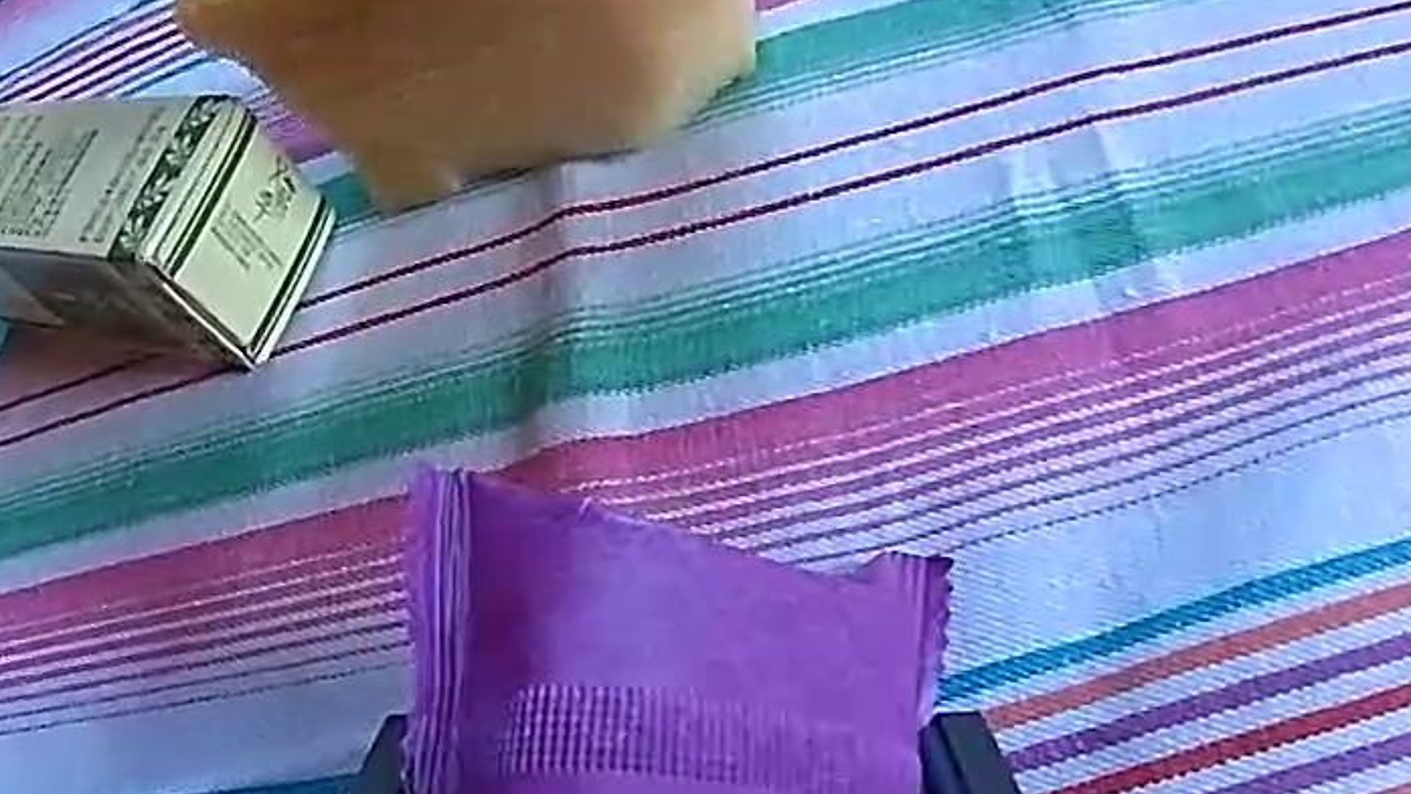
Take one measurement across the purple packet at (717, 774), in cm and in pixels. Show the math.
Real size ≈ 4.5 cm
Edges: (406, 749), (919, 791)
Apparent size = sqrt((919 - 406)^2 + (791 - 749)^2) = 515 px
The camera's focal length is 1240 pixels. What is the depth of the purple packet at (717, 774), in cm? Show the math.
Depth = focal length * real size / apparent size = 1240 * 4.5 / 515 = 10.8 cm
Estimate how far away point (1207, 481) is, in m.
0.130
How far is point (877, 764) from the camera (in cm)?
10.6
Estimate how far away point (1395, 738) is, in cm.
10.8
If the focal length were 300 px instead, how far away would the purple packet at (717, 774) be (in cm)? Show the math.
Depth = focal length * real size / apparent size = 300 * 4.5 / 515 = 2.6 cm
